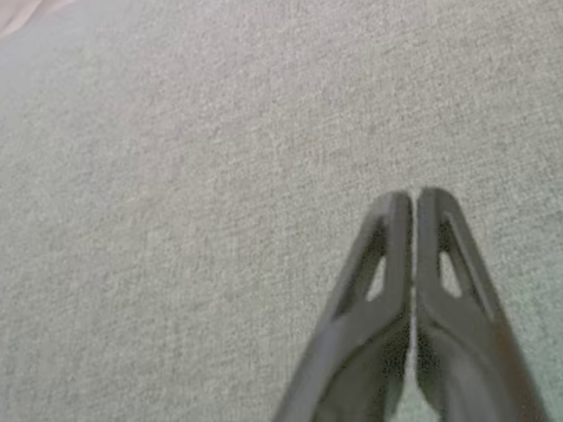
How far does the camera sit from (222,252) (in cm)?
20.5

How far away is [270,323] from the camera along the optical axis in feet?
0.59

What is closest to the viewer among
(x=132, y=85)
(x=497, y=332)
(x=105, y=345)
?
(x=497, y=332)

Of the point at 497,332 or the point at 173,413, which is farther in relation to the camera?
the point at 173,413

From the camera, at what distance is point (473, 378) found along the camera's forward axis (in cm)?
6.9

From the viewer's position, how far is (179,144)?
0.820 ft

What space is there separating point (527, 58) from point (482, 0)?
0.04 m

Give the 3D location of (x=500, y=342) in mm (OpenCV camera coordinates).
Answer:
(24, 14, 72)

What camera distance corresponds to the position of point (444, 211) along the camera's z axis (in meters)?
0.10

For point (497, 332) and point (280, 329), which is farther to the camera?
point (280, 329)

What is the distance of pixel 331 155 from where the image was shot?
0.20 metres

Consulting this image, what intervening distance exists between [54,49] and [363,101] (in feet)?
0.77

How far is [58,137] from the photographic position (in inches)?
11.88

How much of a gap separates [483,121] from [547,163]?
0.084 feet

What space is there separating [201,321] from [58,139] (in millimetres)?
142

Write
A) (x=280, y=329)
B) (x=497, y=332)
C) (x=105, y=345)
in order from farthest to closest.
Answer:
(x=105, y=345) → (x=280, y=329) → (x=497, y=332)

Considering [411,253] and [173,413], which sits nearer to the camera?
[411,253]

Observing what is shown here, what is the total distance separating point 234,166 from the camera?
8.87 inches

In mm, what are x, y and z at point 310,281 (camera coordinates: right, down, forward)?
(8, 18, 181)

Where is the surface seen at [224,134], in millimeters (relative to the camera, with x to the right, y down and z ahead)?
(-19, -26, 239)

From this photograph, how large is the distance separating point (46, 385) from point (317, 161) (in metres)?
0.10

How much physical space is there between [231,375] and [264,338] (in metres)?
0.01

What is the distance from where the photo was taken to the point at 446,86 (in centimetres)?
19.7
